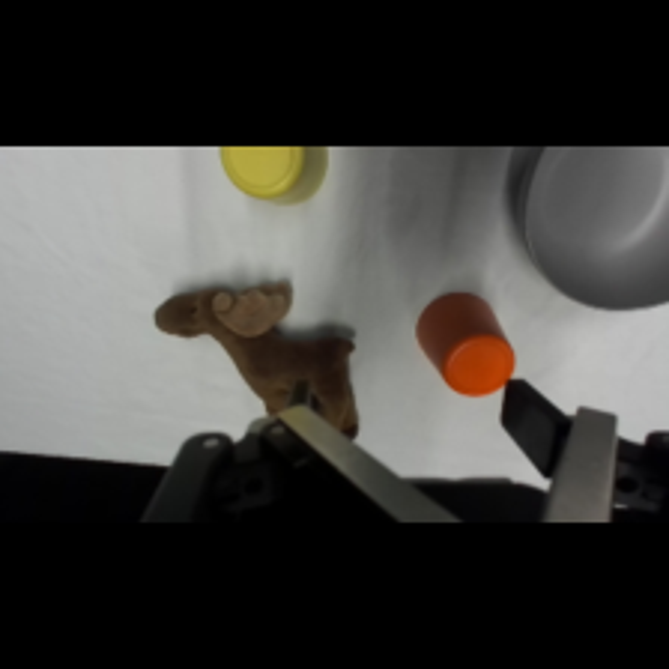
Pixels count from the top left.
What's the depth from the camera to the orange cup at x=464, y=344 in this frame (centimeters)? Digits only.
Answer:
29.1
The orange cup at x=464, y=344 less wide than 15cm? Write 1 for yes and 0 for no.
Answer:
1
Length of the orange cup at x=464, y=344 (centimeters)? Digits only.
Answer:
9.3
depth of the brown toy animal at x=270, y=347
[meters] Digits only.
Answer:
0.337
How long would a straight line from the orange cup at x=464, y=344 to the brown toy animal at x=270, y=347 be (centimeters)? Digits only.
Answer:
17.1
